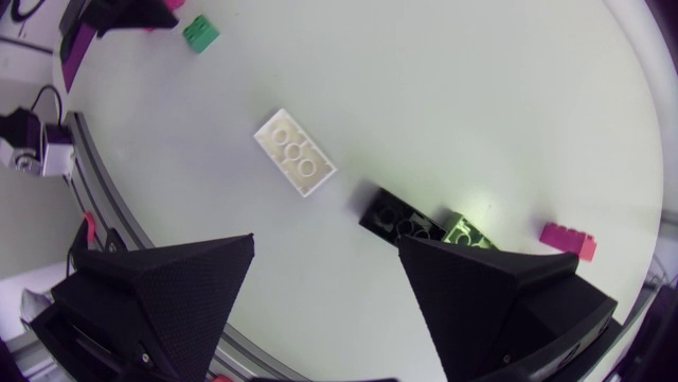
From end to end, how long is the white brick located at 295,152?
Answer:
7.2 centimeters
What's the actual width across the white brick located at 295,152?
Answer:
3.5 centimeters
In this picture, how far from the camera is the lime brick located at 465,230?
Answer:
16.5 centimeters
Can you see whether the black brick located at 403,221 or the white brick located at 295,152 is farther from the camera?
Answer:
the white brick
